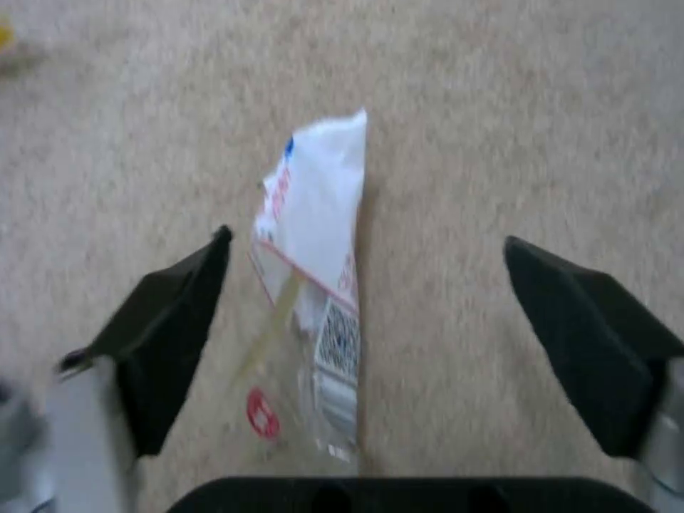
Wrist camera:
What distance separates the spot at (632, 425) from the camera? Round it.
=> Around 8 centimetres.
